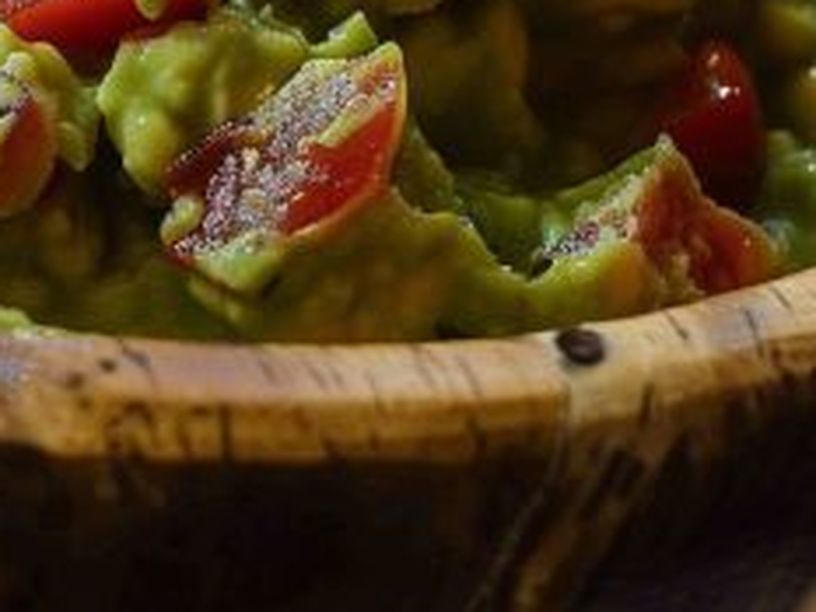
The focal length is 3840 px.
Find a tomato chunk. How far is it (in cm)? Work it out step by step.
Pixel: (288, 166)
Edge pixels: (180, 260), (400, 68)
Size in the image = sqrt((400 - 180)**2 + (260 - 68)**2) = 292 px
True size ~ 2.3 cm
Distance from the camera = focal length * true size / size in the image = 3840 * 2.3 / 292 = 30.2 cm
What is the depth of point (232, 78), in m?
0.303
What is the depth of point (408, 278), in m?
0.297
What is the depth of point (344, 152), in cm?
29.8
